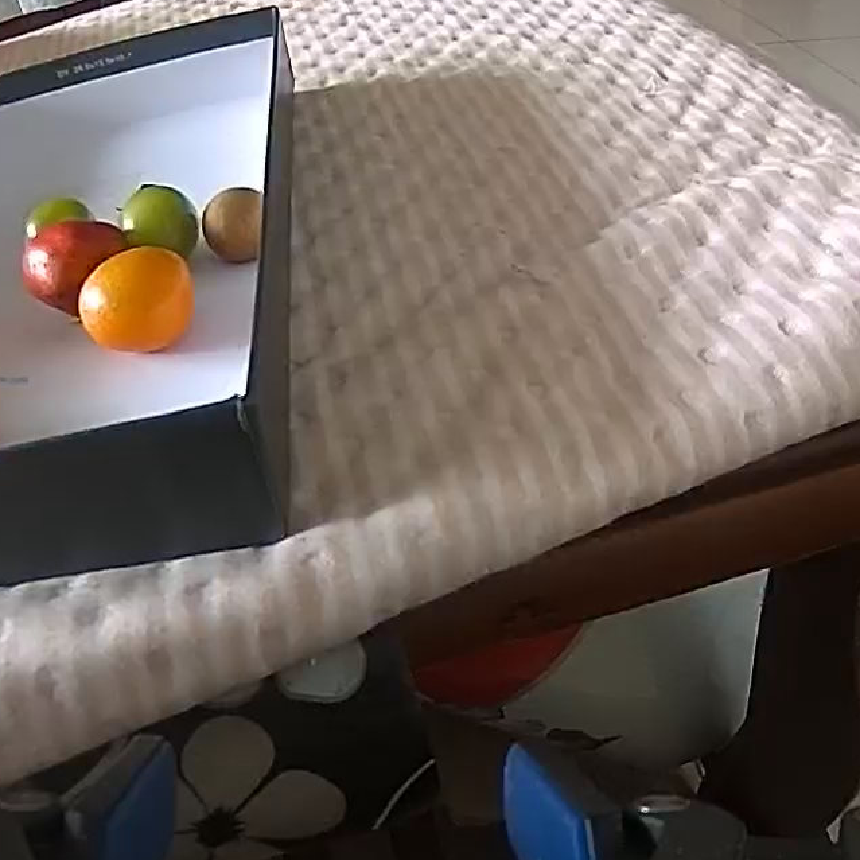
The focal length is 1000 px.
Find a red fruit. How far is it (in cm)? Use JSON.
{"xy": [66, 251], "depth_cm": 29.7}
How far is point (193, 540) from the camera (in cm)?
22.1
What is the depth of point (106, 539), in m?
0.220
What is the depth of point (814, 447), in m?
0.233
